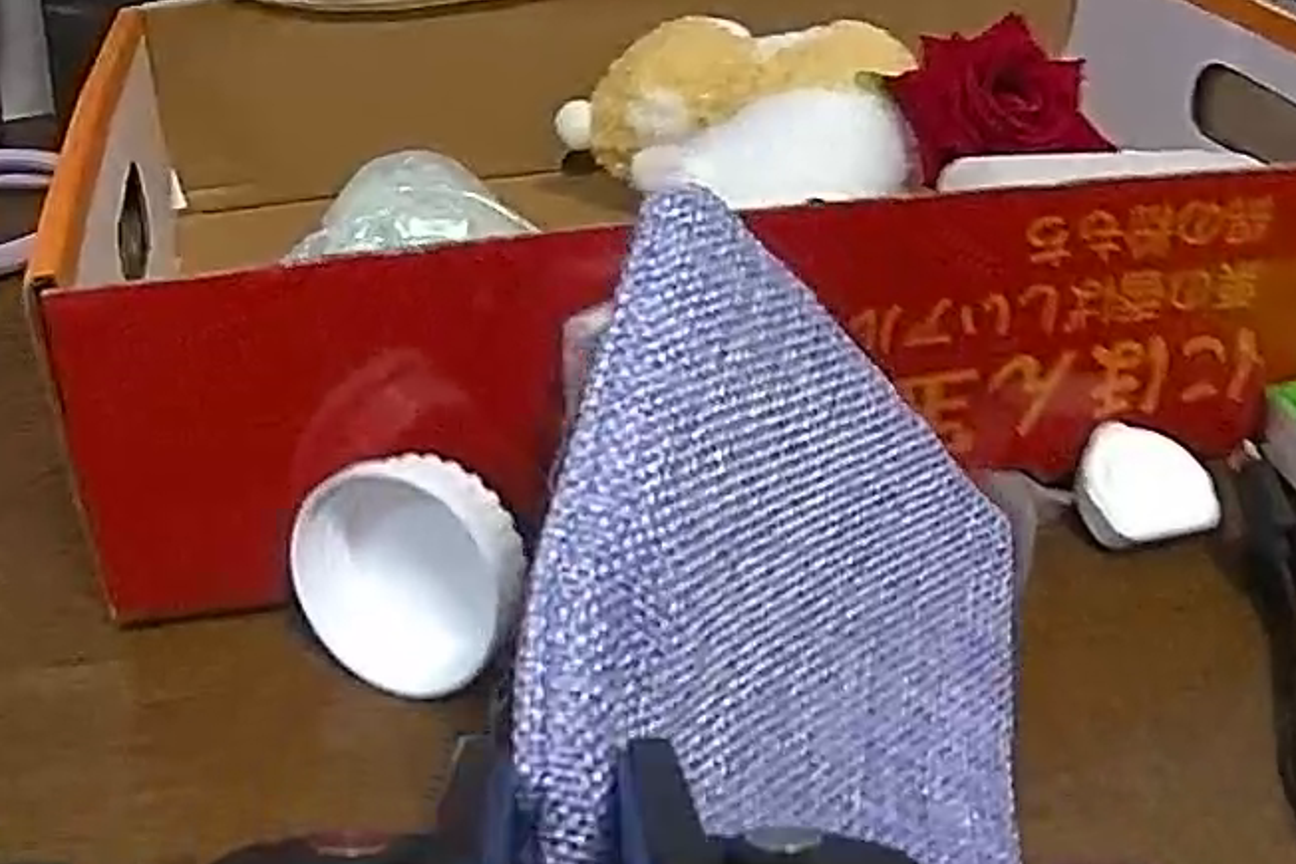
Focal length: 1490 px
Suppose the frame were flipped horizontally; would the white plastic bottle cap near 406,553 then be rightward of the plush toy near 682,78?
yes

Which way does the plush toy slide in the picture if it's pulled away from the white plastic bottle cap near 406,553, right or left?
right

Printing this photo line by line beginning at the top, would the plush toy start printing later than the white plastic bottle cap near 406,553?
no

